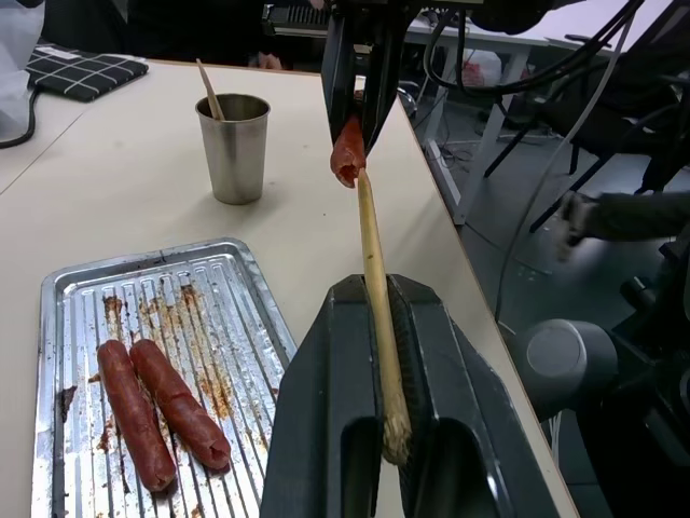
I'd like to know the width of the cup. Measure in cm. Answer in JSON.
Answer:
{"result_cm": 5.1}
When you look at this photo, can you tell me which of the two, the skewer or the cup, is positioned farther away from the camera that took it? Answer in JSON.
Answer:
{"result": "cup"}
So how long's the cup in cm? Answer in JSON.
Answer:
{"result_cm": 10.0}
